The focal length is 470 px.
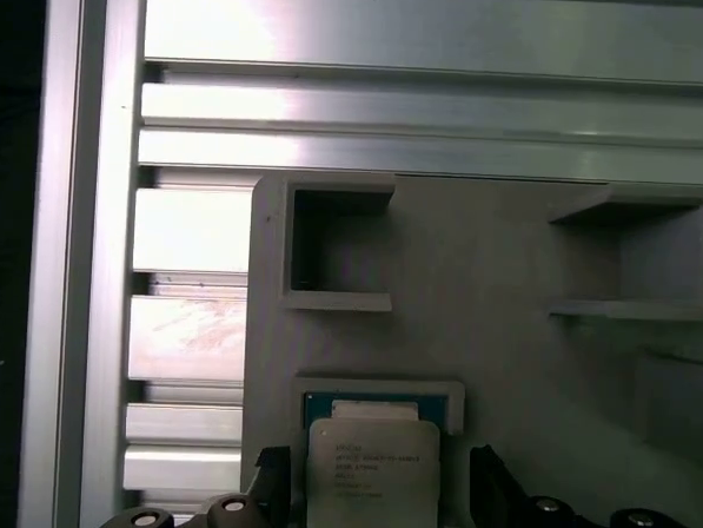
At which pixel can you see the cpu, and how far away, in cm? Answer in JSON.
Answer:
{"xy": [369, 477], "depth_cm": 14.8}

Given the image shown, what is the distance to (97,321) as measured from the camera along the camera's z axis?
6.74 inches

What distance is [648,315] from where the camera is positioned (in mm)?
131

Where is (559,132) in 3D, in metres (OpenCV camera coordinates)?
(0.080, -0.050, 0.179)

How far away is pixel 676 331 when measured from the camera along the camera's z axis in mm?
170

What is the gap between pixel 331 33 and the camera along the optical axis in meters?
0.178

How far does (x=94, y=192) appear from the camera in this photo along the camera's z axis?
17.4 cm

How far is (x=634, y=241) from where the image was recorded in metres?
0.162

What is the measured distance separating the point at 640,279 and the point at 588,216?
0.099ft

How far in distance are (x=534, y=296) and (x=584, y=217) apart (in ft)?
0.106

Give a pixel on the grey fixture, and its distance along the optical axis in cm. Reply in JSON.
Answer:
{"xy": [493, 266], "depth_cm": 16.9}

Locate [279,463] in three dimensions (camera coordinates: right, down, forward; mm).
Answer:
(-21, 57, 133)

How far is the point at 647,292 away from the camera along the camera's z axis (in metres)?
0.156

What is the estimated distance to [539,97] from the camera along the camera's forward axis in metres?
0.180

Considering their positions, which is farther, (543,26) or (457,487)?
(543,26)
